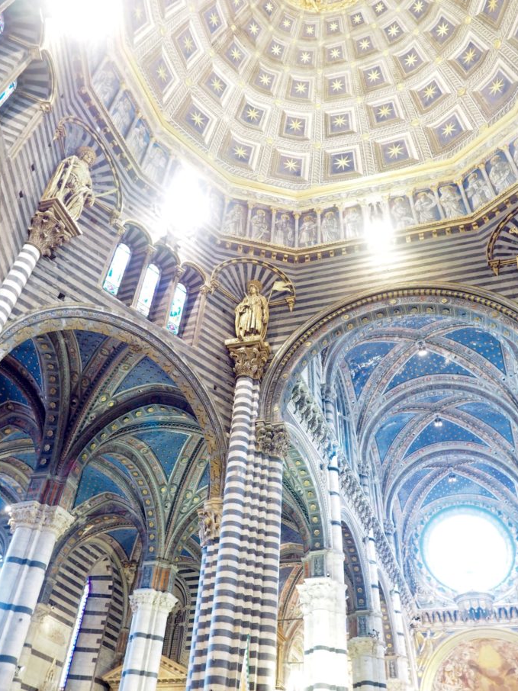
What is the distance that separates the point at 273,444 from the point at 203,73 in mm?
13655

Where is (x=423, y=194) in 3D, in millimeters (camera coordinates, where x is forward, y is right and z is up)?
(18907, 5454, 5034)

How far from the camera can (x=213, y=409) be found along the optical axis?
14909mm

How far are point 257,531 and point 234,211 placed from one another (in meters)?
10.8

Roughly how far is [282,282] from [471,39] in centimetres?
1090

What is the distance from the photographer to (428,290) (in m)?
16.5

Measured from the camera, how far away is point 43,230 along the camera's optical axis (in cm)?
1292

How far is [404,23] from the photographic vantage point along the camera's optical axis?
21.0 metres

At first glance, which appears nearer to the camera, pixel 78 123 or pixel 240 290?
pixel 78 123

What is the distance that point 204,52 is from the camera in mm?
20202

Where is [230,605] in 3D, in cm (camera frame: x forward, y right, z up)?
(1176, -56, -522)

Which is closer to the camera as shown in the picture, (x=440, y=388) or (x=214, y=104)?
(x=214, y=104)

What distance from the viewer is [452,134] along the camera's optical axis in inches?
774

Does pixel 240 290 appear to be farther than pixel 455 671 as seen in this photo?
No

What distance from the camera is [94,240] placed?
1488 cm

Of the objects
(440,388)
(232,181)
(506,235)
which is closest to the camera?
(506,235)

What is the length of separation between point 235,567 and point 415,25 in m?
19.6

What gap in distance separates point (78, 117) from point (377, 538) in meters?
19.4

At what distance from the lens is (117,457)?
65.9 feet

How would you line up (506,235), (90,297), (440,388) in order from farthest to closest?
(440,388) → (506,235) → (90,297)

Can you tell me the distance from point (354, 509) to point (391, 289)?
30.7 ft

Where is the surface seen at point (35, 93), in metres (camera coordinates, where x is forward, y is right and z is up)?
(13.33, -5.19, 5.85)

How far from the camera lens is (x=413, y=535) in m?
31.5
